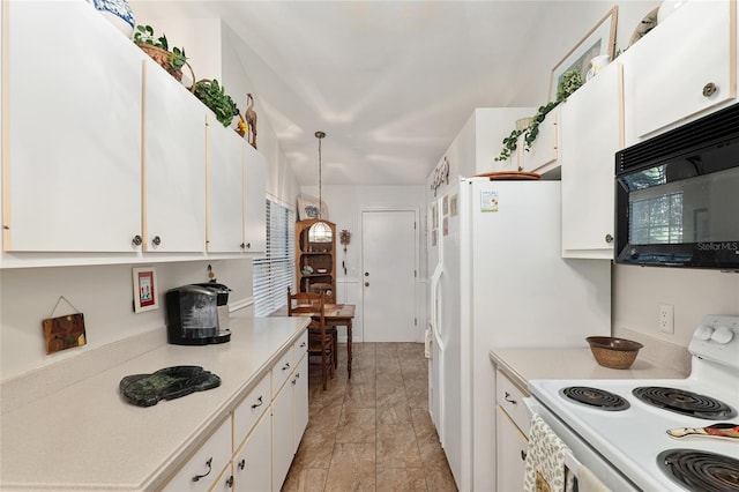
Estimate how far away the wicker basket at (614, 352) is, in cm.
148.8
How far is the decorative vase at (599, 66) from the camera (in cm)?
150.3
